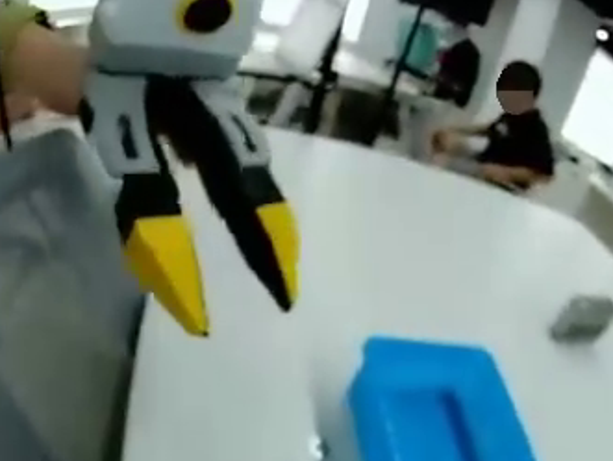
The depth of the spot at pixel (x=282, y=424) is 10 inches.
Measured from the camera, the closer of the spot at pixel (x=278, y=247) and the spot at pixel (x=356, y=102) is the spot at pixel (x=278, y=247).
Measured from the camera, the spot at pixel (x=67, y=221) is 9 inches away.
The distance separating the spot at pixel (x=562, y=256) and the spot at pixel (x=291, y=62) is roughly 29 inches.
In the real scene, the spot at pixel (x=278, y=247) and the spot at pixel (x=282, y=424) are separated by 6 inches, point to point.
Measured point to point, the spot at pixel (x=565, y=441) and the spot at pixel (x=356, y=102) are 95 inches apart.
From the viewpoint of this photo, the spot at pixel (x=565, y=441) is 12 inches away.
